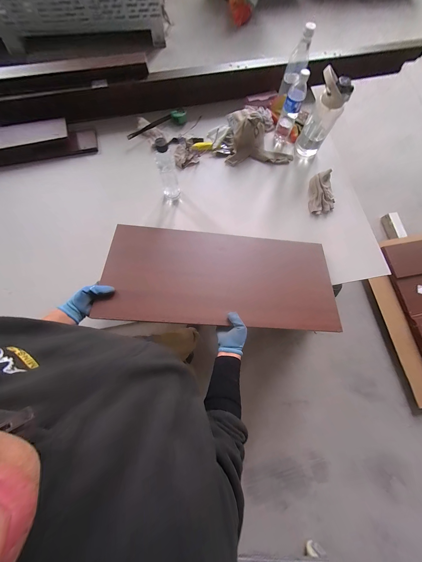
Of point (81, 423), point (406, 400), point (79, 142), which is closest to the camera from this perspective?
point (81, 423)

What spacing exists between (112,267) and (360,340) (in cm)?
177.5

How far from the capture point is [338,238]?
73.9cm

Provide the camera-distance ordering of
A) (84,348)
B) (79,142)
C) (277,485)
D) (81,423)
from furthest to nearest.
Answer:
(277,485)
(79,142)
(84,348)
(81,423)

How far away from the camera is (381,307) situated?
1463 mm

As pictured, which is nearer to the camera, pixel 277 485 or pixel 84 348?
pixel 84 348

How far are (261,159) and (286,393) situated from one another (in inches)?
63.92

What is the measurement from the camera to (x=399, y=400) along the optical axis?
1344mm

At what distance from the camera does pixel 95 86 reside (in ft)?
2.425

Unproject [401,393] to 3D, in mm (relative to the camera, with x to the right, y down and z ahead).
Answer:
(1424, 843, 1353)

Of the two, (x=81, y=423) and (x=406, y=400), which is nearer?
(x=81, y=423)

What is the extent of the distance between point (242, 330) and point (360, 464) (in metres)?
1.575

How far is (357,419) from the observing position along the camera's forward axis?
3.935ft

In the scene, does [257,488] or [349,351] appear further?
[349,351]

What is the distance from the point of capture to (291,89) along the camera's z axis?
71.3 centimetres

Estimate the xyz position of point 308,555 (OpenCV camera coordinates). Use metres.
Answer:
(0.554, 1.564, 1.031)

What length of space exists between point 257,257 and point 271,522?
5.547ft

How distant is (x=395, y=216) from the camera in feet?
5.474

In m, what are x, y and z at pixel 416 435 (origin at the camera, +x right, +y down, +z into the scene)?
(1.487, 1.119, 1.306)

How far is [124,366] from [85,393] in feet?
0.190

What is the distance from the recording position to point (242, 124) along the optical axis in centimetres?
75.2

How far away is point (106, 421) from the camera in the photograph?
0.192 metres

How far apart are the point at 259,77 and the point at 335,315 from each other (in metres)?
1.212
